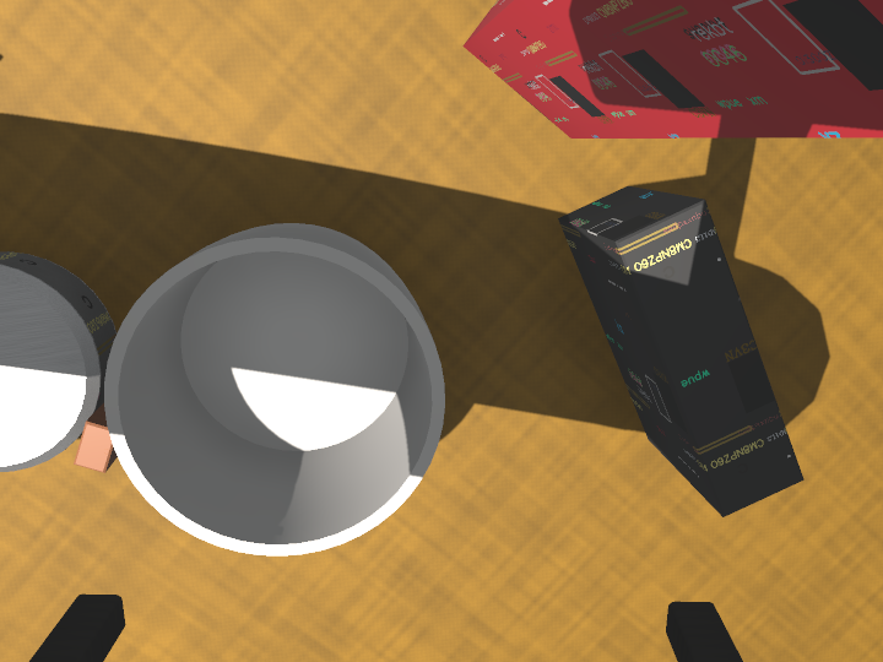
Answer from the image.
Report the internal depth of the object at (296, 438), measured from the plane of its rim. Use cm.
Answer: 7.8
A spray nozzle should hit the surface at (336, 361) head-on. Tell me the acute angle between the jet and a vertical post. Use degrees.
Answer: 0
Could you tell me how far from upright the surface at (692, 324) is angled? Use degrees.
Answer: 90
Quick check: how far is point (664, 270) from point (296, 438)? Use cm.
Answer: 17.8
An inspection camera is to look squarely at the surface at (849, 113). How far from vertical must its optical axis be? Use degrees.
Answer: 90
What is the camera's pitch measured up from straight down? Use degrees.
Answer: 15
